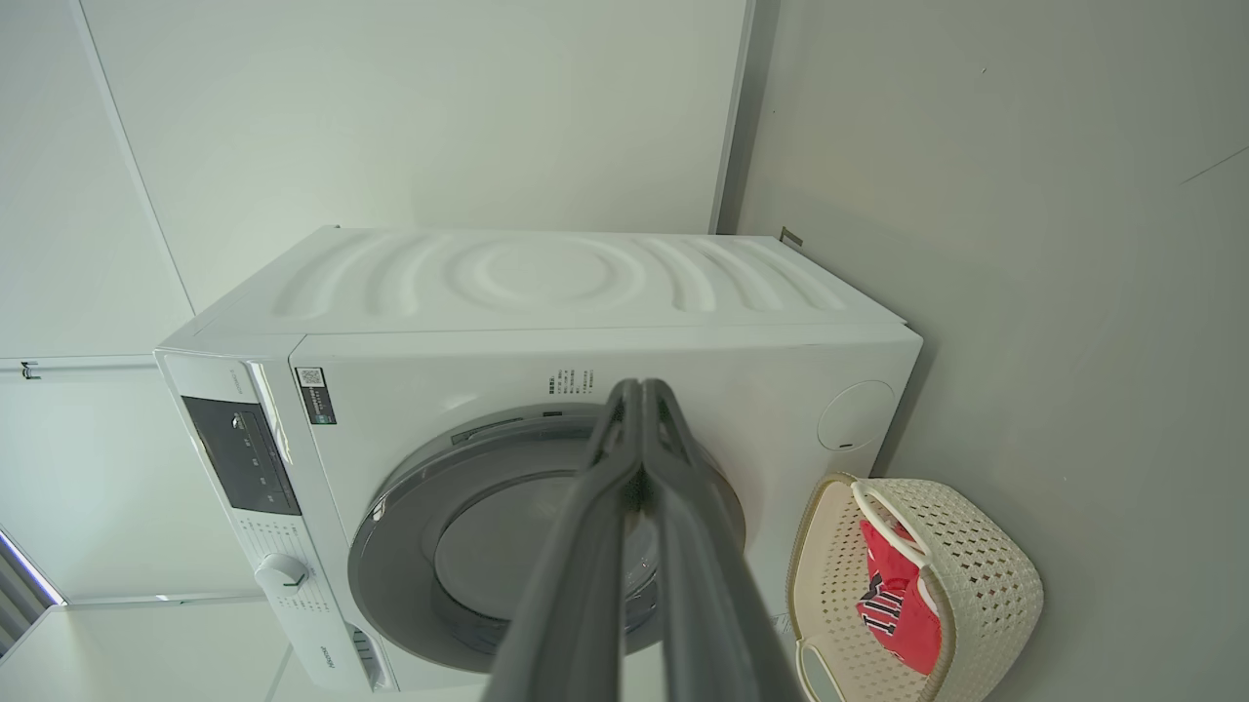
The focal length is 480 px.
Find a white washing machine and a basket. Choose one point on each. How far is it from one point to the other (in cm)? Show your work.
White washing machine: pixel (392, 378), depth ≈ 47.1 cm
Basket: pixel (987, 646), depth ≈ 41.6 cm
Difference across the image ≈ 60.9 cm
Depth difference = 47.1 − 41.6 = 5.5 cm
Straight-line distance = √(difference across the image² + depth difference²) = √(60.9² + 5.5²) = 61.1 cm
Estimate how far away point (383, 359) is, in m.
0.456
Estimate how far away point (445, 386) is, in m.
0.491
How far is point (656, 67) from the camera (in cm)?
91.1
